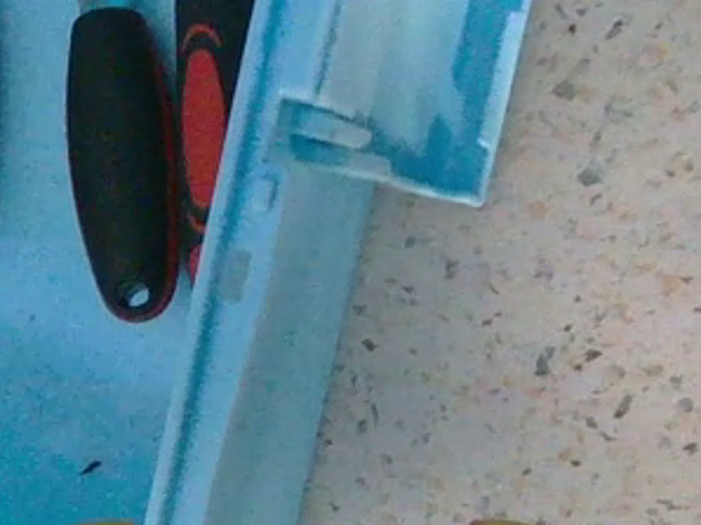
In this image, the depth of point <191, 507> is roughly 12.6 cm.
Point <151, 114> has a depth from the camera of 19.3 cm.
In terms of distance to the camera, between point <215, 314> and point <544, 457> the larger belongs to point <544, 457>.
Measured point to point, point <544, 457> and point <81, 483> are 10.4 cm apart.
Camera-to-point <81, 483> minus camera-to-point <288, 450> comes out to 3.4 cm.
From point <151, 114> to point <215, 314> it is 8.3 cm.
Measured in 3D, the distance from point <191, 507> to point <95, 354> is 9.1 cm.
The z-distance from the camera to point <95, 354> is 20.8 cm.
